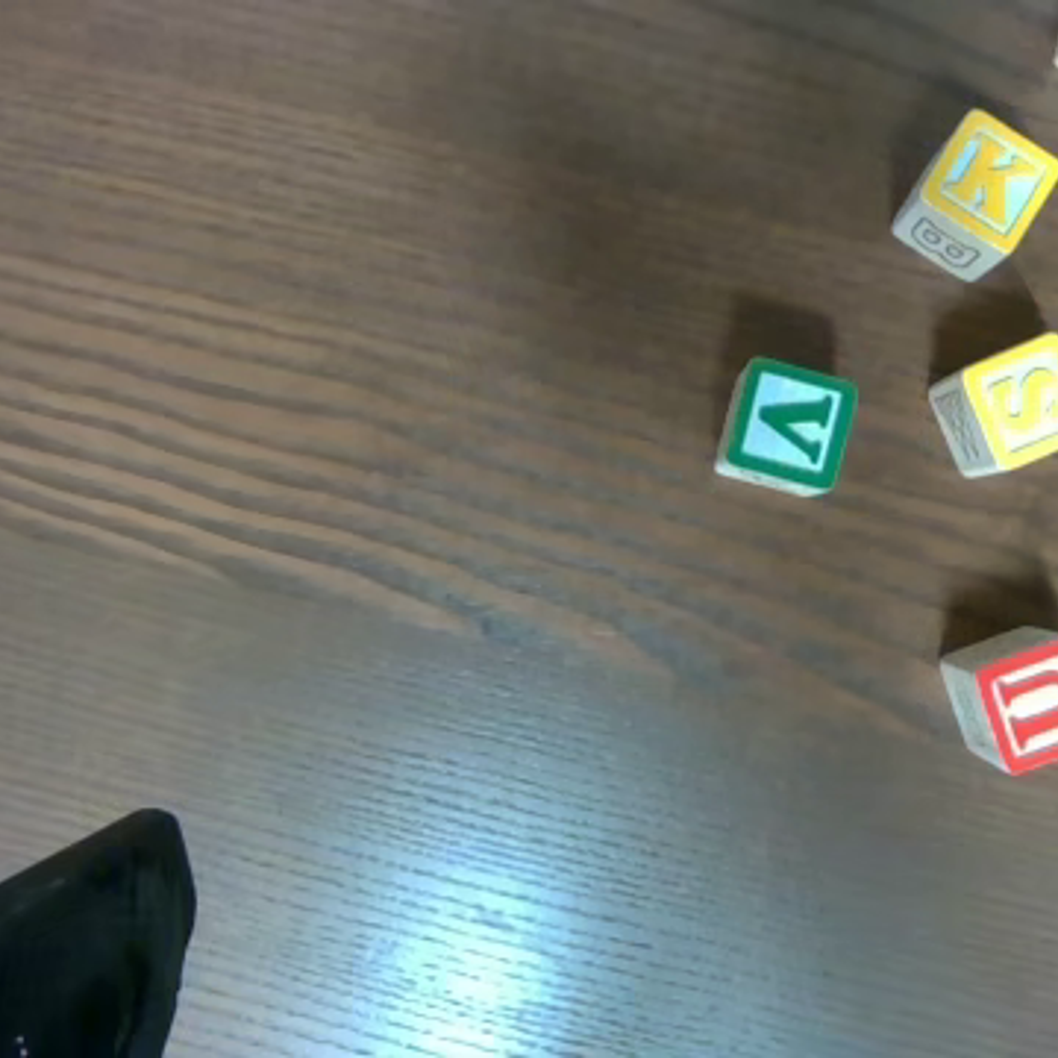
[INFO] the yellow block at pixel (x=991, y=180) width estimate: 3 centimetres
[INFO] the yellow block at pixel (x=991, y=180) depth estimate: 26 centimetres
